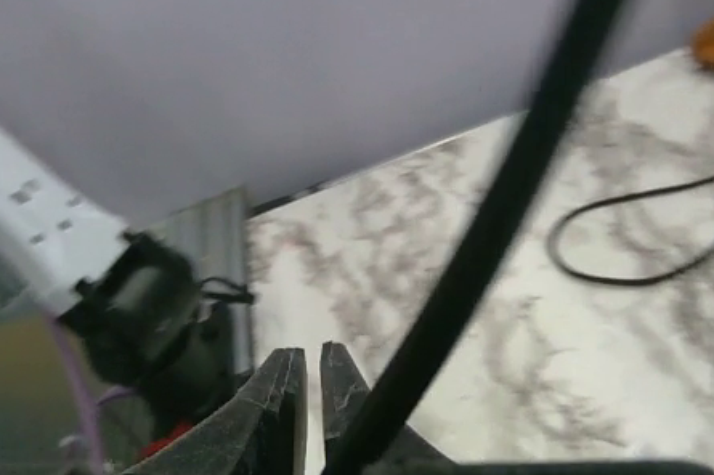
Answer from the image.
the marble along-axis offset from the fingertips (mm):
118
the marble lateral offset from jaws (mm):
right by 234
